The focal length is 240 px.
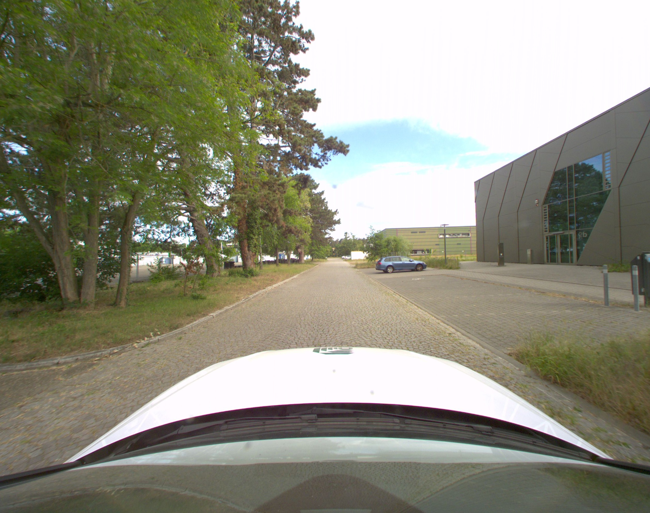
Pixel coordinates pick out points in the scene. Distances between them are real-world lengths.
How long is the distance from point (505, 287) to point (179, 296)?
42.7 ft

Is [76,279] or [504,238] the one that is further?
[504,238]

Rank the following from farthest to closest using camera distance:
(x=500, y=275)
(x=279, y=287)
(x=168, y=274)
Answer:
(x=168, y=274)
(x=500, y=275)
(x=279, y=287)

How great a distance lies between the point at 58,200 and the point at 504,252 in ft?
104

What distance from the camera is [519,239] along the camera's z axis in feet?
76.3

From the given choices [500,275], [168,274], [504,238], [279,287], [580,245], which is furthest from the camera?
[504,238]

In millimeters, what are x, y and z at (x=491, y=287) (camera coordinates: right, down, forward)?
(7034, 1411, 10562)

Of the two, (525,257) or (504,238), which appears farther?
(504,238)

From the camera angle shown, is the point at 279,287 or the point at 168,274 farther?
the point at 168,274

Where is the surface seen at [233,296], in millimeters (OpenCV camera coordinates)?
(-3591, 1557, 9135)

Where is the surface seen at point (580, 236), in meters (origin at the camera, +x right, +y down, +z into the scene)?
(18.07, -1.30, 17.53)

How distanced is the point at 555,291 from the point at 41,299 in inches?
654

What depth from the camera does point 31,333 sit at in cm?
469

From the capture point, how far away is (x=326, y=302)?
27.1 feet

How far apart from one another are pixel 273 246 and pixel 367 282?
18.3 metres

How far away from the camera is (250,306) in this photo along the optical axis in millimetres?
8235

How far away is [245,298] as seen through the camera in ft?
30.9

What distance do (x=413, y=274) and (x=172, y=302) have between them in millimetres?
16147

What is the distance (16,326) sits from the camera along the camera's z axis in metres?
4.83

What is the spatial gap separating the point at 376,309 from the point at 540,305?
15.3 ft

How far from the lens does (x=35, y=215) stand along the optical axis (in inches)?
247

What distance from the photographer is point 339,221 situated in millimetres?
46065

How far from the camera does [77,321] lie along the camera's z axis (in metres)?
5.27
